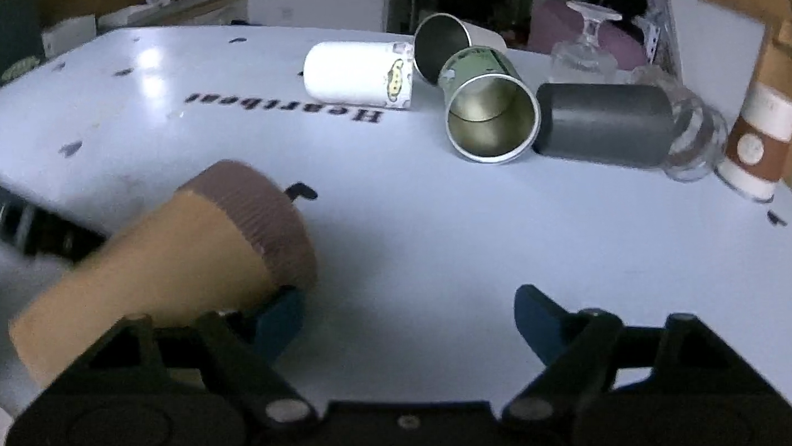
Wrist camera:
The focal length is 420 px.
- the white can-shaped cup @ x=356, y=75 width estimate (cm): 6
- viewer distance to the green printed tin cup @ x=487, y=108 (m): 0.31
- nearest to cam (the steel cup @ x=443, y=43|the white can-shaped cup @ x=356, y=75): white can-shaped cup
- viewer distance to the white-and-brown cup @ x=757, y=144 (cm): 29
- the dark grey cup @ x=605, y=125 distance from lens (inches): 12
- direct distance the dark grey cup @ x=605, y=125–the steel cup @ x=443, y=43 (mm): 199
